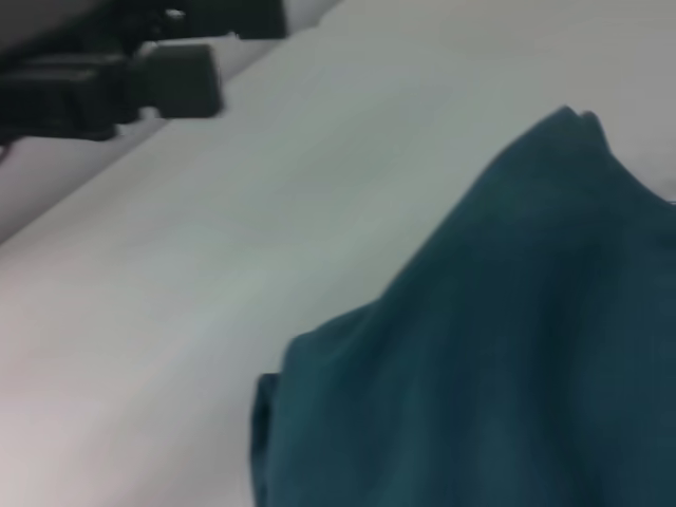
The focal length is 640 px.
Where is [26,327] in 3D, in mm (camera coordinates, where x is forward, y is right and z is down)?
(508, -249, 57)

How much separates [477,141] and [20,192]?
482mm

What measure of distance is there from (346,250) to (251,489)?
0.161m

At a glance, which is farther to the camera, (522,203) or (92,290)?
(92,290)

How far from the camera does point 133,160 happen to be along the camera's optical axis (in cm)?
66.8

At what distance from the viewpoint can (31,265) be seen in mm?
587

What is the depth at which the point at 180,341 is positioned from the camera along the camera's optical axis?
41.3cm

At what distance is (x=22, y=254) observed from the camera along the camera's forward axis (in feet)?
2.003

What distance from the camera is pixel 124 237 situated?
1.814 ft

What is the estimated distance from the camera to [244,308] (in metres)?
0.410

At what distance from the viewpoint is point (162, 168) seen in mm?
623

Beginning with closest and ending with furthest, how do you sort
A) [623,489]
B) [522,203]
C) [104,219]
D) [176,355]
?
1. [623,489]
2. [522,203]
3. [176,355]
4. [104,219]

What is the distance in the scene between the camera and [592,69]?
447mm

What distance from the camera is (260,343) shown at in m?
0.379

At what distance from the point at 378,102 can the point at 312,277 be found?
0.663 ft

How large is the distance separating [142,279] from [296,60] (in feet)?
1.032

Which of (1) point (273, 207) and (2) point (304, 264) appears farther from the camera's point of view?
(1) point (273, 207)

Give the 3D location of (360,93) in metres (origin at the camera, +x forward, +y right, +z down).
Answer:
(0.568, 0.015, -0.144)

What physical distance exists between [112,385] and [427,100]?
1.022 ft

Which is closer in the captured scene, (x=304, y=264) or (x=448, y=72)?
(x=304, y=264)

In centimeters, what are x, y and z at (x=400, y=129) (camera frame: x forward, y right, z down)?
(49.4, 4.4, -9.8)

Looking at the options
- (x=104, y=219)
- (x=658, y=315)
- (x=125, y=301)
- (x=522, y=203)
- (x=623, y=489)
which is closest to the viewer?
(x=623, y=489)

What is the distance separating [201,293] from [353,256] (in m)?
0.115
